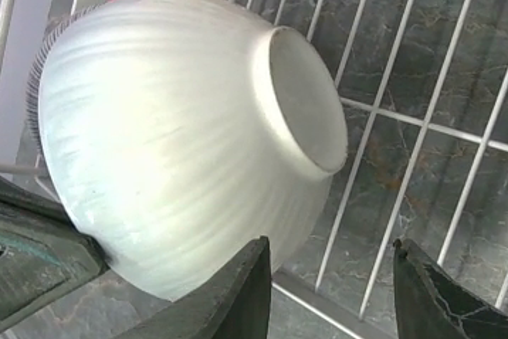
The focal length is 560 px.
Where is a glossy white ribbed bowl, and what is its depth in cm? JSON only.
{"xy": [190, 115], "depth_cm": 16.1}
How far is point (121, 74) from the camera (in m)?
0.16
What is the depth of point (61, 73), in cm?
16.8
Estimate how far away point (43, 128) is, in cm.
17.0
